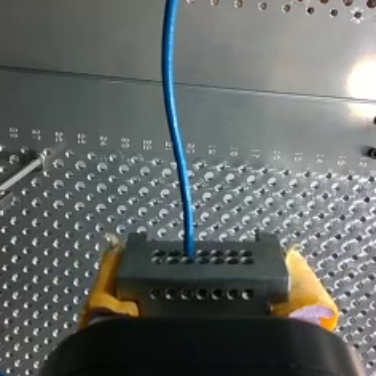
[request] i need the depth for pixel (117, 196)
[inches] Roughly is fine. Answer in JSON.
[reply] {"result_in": 18}
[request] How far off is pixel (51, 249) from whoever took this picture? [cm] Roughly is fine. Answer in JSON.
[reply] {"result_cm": 47}
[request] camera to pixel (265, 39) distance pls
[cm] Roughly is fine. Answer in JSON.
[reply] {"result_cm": 41}
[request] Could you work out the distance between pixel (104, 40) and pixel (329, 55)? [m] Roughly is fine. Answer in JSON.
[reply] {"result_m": 0.19}
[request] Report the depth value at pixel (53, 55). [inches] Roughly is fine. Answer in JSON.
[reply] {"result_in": 16}
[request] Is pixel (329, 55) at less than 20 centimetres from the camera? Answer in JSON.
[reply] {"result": false}
